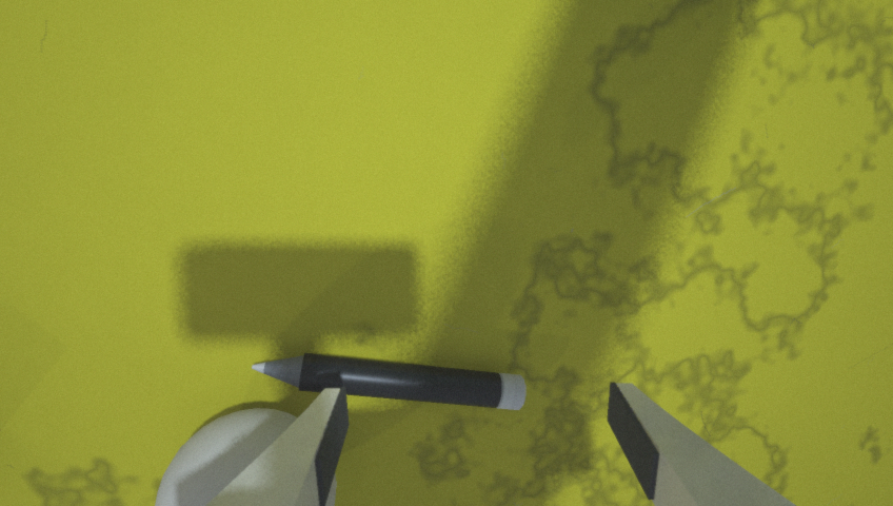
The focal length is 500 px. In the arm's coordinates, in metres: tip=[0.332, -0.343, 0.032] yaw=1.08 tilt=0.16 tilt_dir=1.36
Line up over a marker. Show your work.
Marker: at (399, 381)
Spot straight below the gripper: (445, 327)
Error right in the image ≈ -0.023 m
Error up in the image ≈ -0.016 m
Image right, in the arm's axes = (cos(yaw), sin(yaw)) = (cos(1.08), sin(1.08)) = (0.471, 0.882)
Image up, in the arm's axes = (-sin(yaw), cos(yaw)) = (-0.882, 0.471)
Move = error right × image right + error up × image up = -0.023 × (0.471, 0.882) + (-0.016) × (-0.882, 0.471) = (0.003, -0.028) m
Goal = tip + move = (0.332, -0.343) + (0.003, -0.028) = (0.335, -0.371) m
Length of the move = √(0.003² + (-0.028)²) = 0.028 m
Lined up before the move (within 0.02 m)? 0.028 ≥ 0.02, so no
